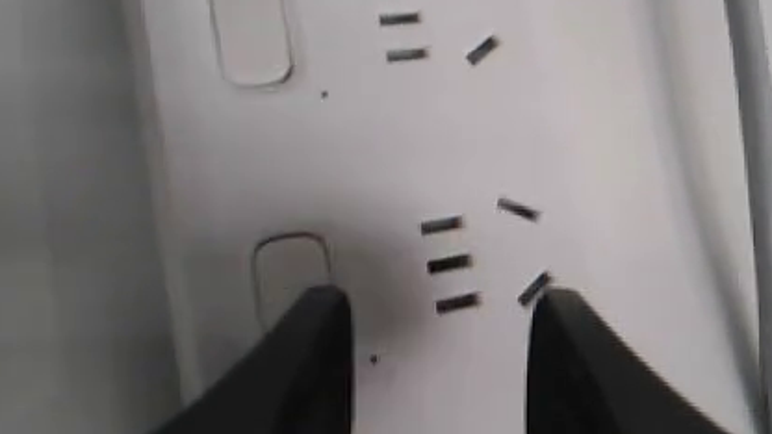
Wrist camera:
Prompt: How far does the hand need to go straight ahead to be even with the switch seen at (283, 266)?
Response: 2.4 cm

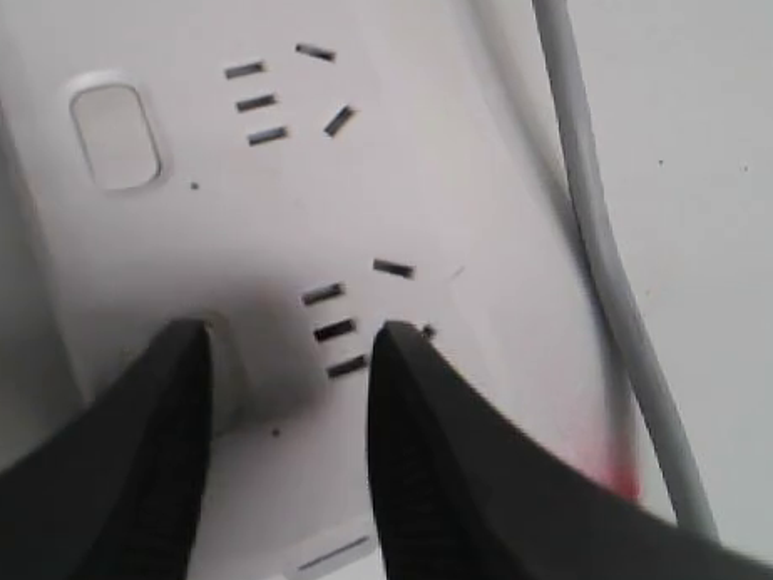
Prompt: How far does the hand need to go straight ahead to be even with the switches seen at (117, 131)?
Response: 3.2 cm

